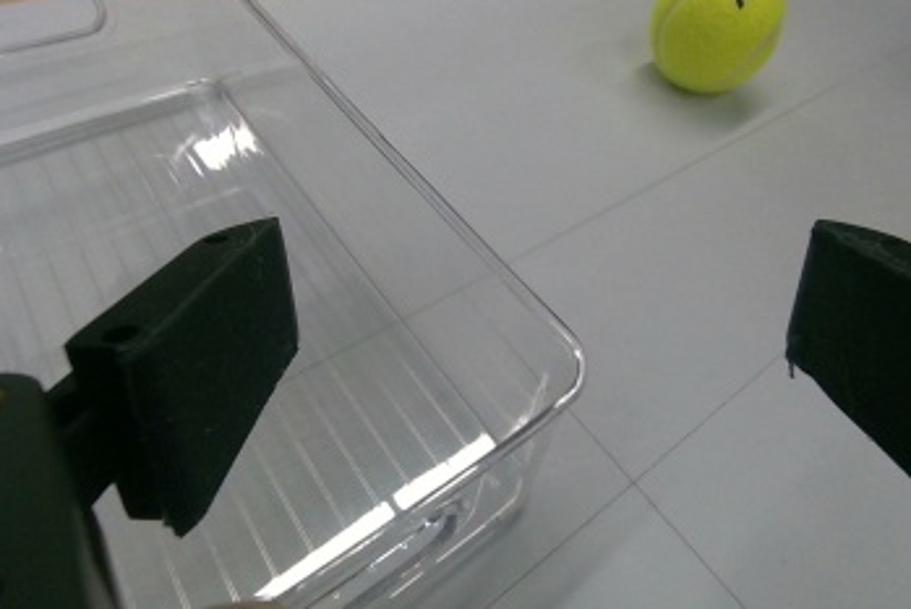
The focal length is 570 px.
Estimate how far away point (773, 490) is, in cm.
17.7
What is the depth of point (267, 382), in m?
0.089
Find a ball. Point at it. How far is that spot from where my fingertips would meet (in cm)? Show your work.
Where the fingertips would meet: pixel (531, 271), depth ~ 10.8 cm
Ball: pixel (716, 30), depth ~ 26.9 cm
Forward = object depth - fingertip depth = 26.9 - 10.8 = 16.1 cm
Right of the fingertips ~ 9.6 cm
Down from the fingertips ~ -12.2 cm
Distance = sqrt(forward**2 + right**2 + down**2) = sqrt(16.1**2 + 9.6**2 + (-12.2)**2) = 22.4 cm
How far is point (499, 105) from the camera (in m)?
0.290
